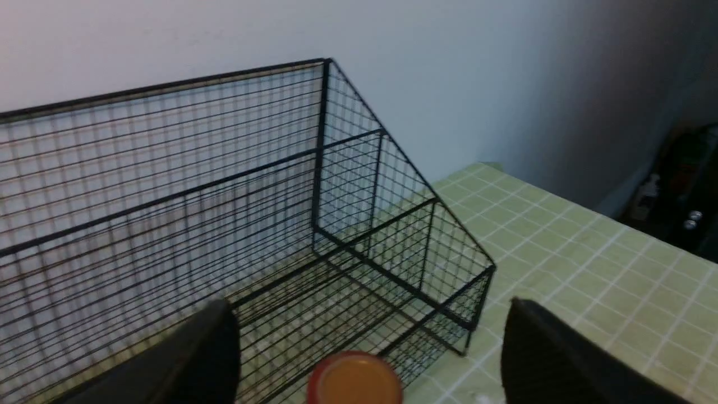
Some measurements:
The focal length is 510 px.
Relative to the camera, the spot at (387, 65) sits at a depth of 61.4 centimetres.
The distance from the camera to the spot at (298, 187) is 58.5 centimetres.
The distance between the camera and the spot at (555, 374) comes out to 9.2 centimetres.
Comparing the spot at (121, 203) and the spot at (296, 337), the smaller distance from the camera belongs to the spot at (121, 203).
From the viewpoint of this photo, the spot at (276, 341) is 52.5 centimetres away.
The picture puts the spot at (127, 322) at a depth of 50.8 centimetres.
